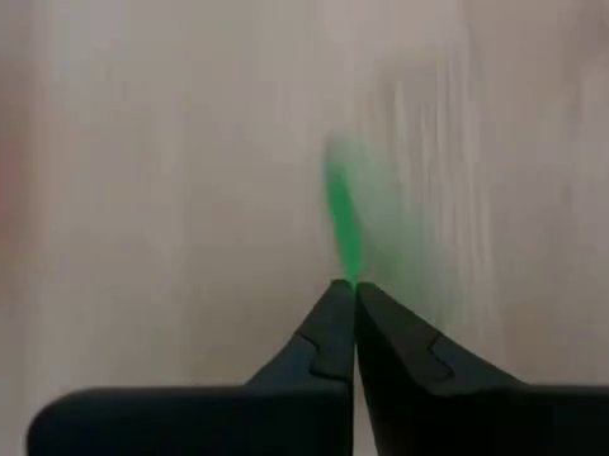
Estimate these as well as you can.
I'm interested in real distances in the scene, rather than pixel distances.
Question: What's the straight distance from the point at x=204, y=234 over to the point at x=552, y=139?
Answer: 111 mm

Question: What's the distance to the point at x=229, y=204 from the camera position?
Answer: 126 mm

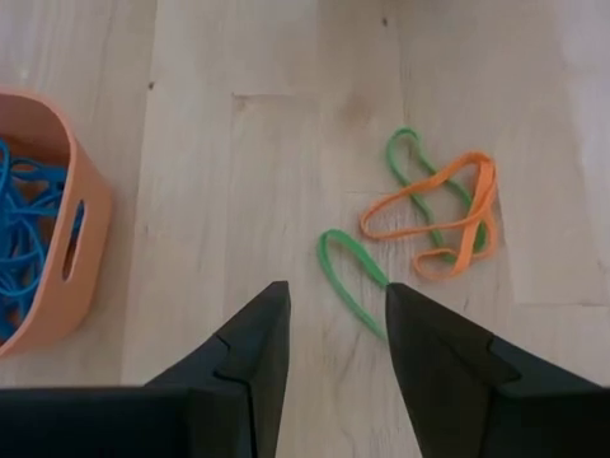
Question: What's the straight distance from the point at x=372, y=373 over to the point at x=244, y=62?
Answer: 177 mm

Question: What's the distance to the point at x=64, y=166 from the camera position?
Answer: 196 mm

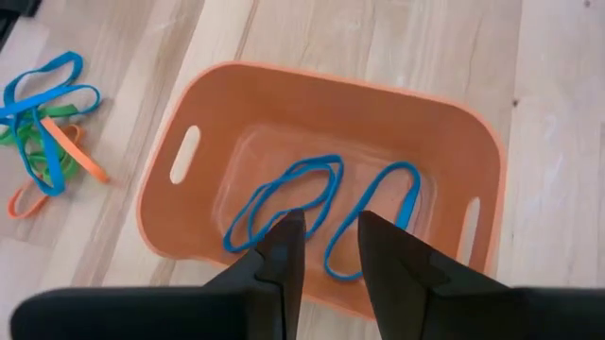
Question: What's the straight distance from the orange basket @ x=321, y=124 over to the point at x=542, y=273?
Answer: 145 mm

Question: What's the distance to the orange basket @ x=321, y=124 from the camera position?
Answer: 184 mm

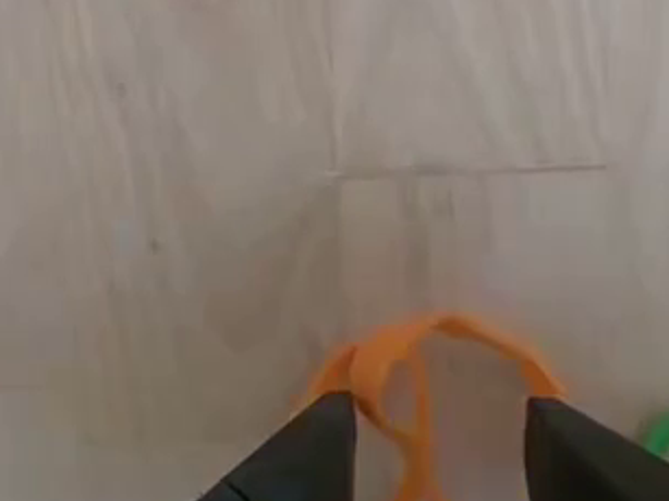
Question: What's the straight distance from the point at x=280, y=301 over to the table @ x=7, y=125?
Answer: 53 mm

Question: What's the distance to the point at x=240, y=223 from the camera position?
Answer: 120 mm

